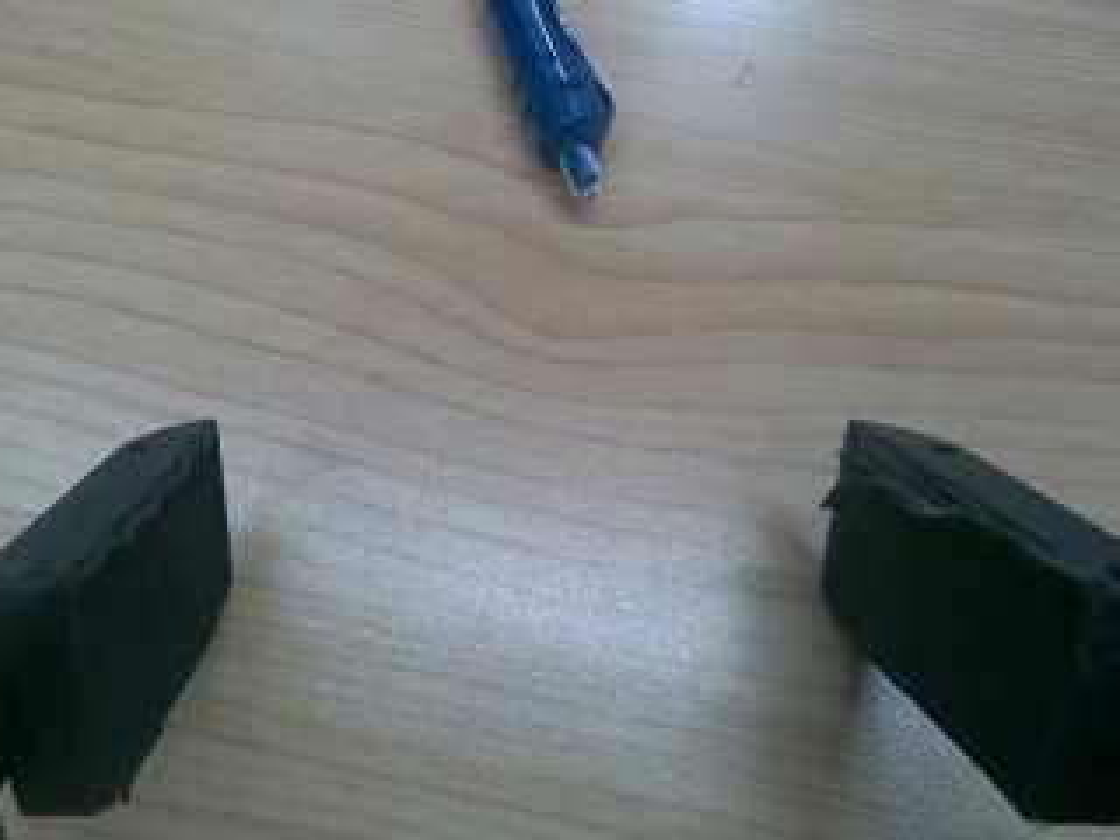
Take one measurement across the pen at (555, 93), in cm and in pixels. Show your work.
Physical size: about 1.5 cm
Opposite edges: (518, 107), (596, 78)
Size in the image = sqrt((596 - 518)^2 + (107 - 78)^2) = 83 px
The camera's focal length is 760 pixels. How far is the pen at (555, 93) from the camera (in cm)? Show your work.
Depth = focal length * physical size / size in the image = 760 * 1.5 / 83 = 13.7 cm
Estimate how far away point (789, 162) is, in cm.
13.8
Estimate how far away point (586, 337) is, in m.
0.120
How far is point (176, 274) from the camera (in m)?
0.127
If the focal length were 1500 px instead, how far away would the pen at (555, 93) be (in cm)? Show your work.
Depth = focal length * physical size / size in the image = 1500 * 1.5 / 83 = 27.1 cm
